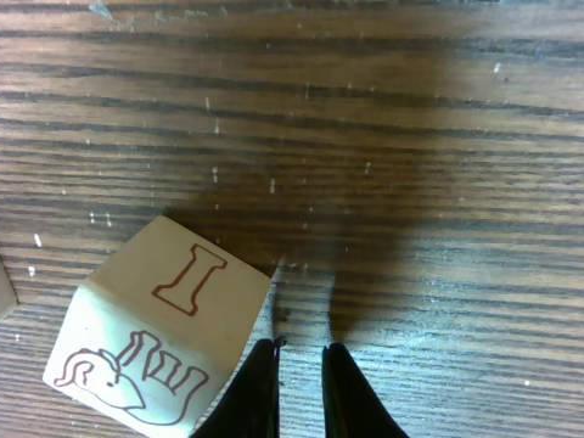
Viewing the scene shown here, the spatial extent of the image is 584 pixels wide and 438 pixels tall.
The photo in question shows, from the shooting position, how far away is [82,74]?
8.3cm

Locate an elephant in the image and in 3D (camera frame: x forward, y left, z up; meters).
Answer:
[157,323], at (0.073, 0.024, -0.019)

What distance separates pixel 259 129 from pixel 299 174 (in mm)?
12

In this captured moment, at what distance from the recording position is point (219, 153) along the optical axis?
0.09m

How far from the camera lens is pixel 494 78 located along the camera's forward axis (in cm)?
6.9

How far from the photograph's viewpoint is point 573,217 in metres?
0.08

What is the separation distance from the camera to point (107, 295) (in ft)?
0.24

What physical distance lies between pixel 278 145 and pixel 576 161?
5.8cm

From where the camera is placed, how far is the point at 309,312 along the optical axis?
0.10 meters

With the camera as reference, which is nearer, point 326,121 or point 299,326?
point 326,121

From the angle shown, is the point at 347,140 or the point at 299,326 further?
the point at 299,326

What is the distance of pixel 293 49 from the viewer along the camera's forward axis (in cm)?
7.3

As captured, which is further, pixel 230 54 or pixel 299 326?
pixel 299 326

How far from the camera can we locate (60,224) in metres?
0.10

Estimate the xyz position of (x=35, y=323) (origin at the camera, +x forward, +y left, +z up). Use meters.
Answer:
(0.116, 0.073, -0.030)

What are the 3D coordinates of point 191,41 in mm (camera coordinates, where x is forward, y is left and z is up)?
(76, 19, 34)

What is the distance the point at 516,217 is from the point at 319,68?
0.163 feet
